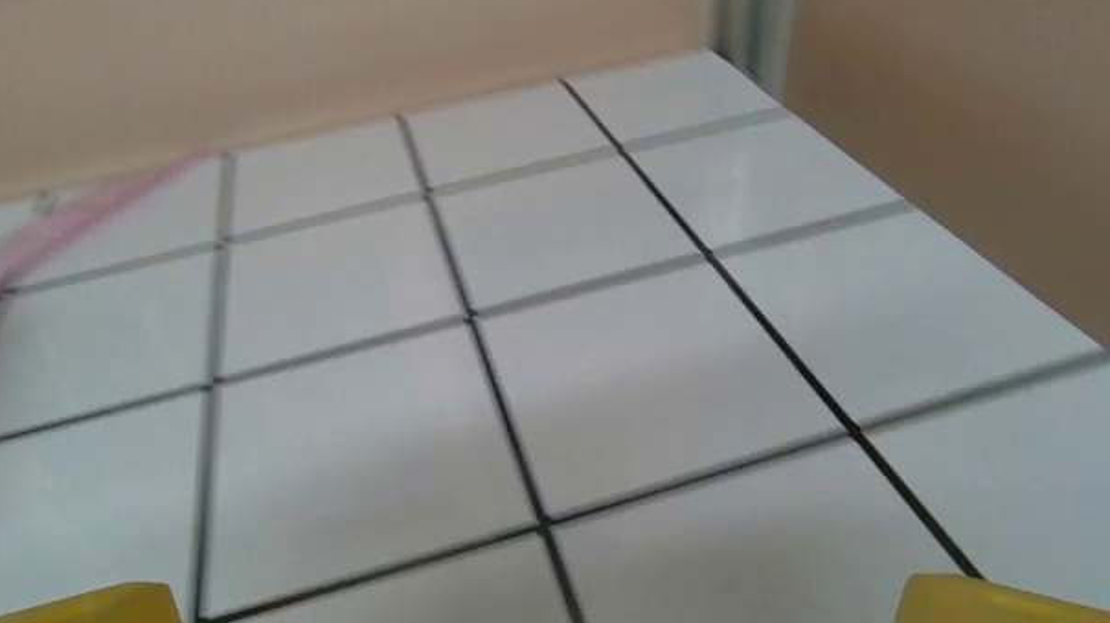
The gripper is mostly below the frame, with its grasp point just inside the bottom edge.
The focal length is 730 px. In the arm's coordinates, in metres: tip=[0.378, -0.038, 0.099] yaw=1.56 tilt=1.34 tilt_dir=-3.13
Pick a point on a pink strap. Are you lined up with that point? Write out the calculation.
Pink strap: at (109, 193)
Going straight down, the gripper lands: below the image
Error right in the image ≈ -0.235 m
Error up in the image ≈ 0.304 m
Image right, in the arm's axes = (cos(yaw), sin(yaw)) = (cos(1.56), sin(1.56)) = (0.011, 1.000)
Image up, in the arm's axes = (-sin(yaw), cos(yaw)) = (-1.000, 0.011)
Move = error right × image right + error up × image up = -0.235 × (0.011, 1.000) + 0.304 × (-1.000, 0.011) = (-0.307, -0.232) m
Target = tip + move = (0.378, -0.038) + (-0.307, -0.232) = (0.071, -0.270) m
Distance to move = √((-0.307)² + (-0.232)²) = 0.385 m
Lined up (within 0.02 m)? 0.385 ≥ 0.02, so no
